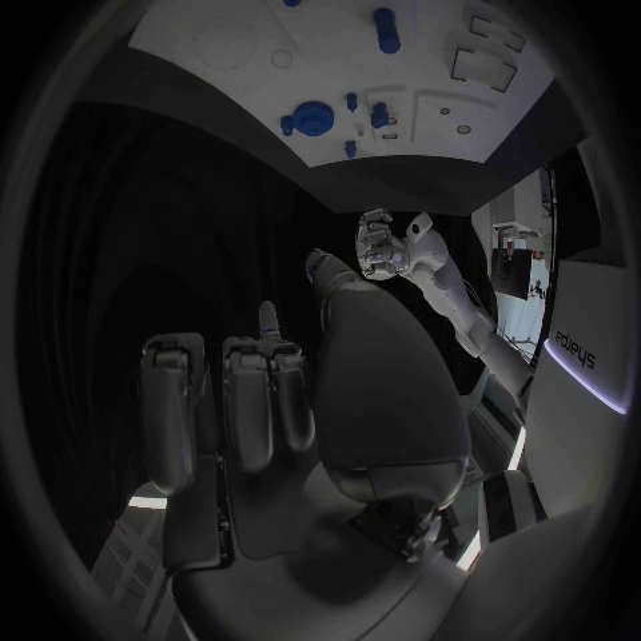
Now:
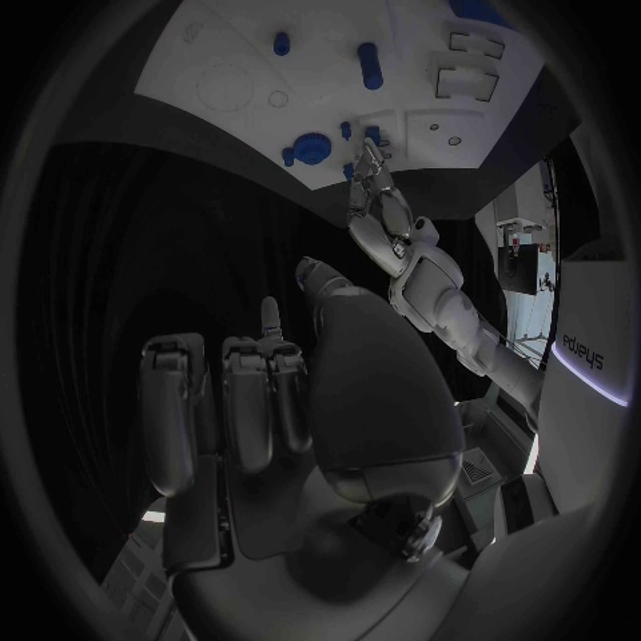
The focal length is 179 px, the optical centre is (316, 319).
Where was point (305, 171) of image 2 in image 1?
[304, 144]
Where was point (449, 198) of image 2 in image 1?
[450, 191]
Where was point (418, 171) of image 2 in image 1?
[422, 158]
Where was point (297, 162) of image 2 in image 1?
[296, 132]
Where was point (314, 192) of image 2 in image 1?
[312, 170]
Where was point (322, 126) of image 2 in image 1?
[327, 94]
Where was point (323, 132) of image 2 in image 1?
[327, 102]
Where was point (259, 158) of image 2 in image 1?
[256, 125]
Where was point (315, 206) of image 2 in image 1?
[312, 185]
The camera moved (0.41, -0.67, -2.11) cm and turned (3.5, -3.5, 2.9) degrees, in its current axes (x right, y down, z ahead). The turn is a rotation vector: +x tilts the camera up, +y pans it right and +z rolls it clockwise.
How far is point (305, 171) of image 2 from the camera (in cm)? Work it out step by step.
Same point in image 1: (304, 144)
Lens distortion: too large to triangulate
Depth by eye ≈ 32.5 cm
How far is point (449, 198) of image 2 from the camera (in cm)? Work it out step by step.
Same point in image 1: (450, 191)
Lens distortion: too large to triangulate
Depth by eye ≈ 40.2 cm
